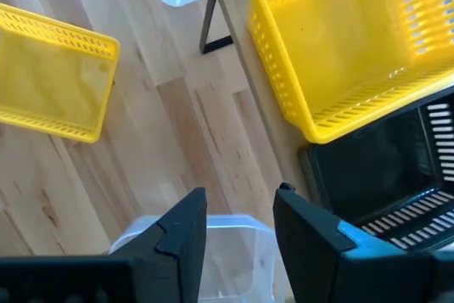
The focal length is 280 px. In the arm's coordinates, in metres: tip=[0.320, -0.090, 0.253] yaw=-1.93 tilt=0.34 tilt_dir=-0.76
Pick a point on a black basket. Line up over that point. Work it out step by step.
Black basket: pixel (394, 178)
Going straight down, the gripper lands at: (195, 155)
Error right in the image ~ 0.184 m
Error up in the image ~ -0.015 m
Image right, in the arm's axes = (cos(yaw), sin(yaw)) = (cos(-1.93), sin(-1.93)) = (-0.352, -0.936)
Image up, in the arm's axes = (-sin(yaw), cos(yaw)) = (0.936, -0.352)
Move = error right * image right + error up * image up = 0.184 * (-0.352, -0.936) + (-0.015) * (0.936, -0.352) = (-0.079, -0.167) m
New position = tip + move = (0.320, -0.090) + (-0.079, -0.167) = (0.241, -0.257) m
Distance to move = sqrt((-0.079)**2 + (-0.167)**2) = 0.185 m
Lined up before moving (within 0.02 m)? 0.185 >= 0.02, so no
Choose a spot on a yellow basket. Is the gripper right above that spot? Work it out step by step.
Yellow basket: pixel (30, 65)
Going straight down, the gripper lands at: (195, 155)
Error right in the image ~ -0.198 m
Error up in the image ~ 0.109 m
Image right, in the arm's axes = (cos(yaw), sin(yaw)) = (cos(-1.93), sin(-1.93)) = (-0.352, -0.936)
Image up, in the arm's axes = (-sin(yaw), cos(yaw)) = (0.936, -0.352)
Move = error right * image right + error up * image up = -0.198 * (-0.352, -0.936) + 0.109 * (0.936, -0.352) = (0.172, 0.147) m
New position = tip + move = (0.320, -0.090) + (0.172, 0.147) = (0.492, 0.057) m
Distance to move = sqrt(0.172**2 + 0.147**2) = 0.226 m
Lined up (within 0.02 m)? 0.226 >= 0.02, so no
